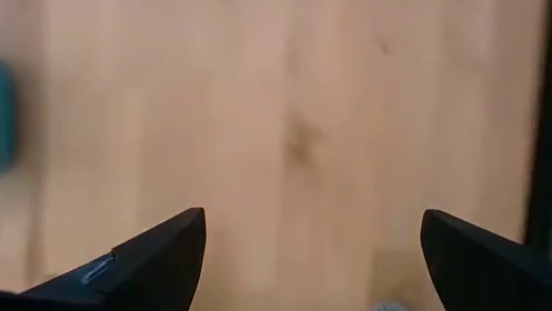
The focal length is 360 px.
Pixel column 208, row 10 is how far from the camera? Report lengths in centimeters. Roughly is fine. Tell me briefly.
From where the picture was taken, pixel column 208, row 10 is about 35 cm away.

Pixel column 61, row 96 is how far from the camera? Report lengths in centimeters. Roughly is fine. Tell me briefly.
From where the picture was taken, pixel column 61, row 96 is about 35 cm away.

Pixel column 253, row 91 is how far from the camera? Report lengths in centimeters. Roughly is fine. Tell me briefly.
From where the picture was taken, pixel column 253, row 91 is about 35 cm away.

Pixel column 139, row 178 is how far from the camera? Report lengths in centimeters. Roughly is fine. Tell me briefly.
From where the picture was taken, pixel column 139, row 178 is about 35 cm away.

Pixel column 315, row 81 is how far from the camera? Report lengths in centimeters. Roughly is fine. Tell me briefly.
From where the picture was taken, pixel column 315, row 81 is about 35 cm away.

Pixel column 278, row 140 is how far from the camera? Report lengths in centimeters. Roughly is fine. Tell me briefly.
From where the picture was taken, pixel column 278, row 140 is about 35 cm away.

